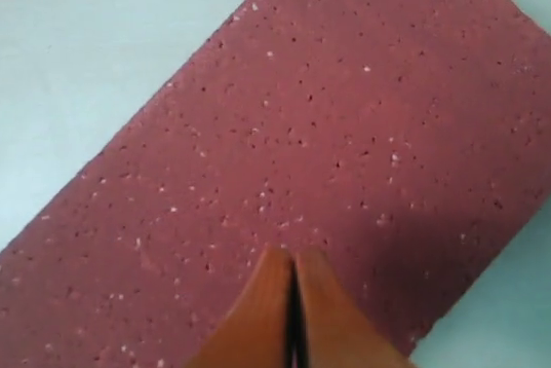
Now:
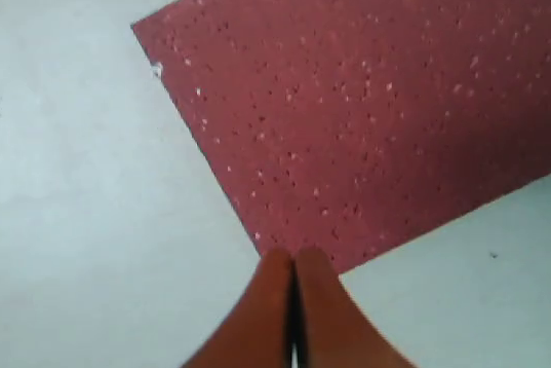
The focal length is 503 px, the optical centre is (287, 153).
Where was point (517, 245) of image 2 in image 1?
out of view
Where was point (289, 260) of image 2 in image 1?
on the gripper
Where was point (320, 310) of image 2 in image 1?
on the gripper
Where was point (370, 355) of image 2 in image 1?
on the gripper
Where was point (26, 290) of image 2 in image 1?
out of view
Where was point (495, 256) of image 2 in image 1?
out of view
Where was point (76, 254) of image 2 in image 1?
out of view
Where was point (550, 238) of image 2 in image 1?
out of view
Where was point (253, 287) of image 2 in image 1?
on the gripper
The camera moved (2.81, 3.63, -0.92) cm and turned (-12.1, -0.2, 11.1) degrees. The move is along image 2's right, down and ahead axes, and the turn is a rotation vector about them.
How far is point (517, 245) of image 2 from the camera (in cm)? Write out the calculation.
Same point in image 1: out of view, so can't triangulate
Depth ≈ 25.1 cm
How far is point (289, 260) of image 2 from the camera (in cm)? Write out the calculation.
Same point in image 1: it moves with the camera, so can't triangulate
Depth ≈ 10.8 cm
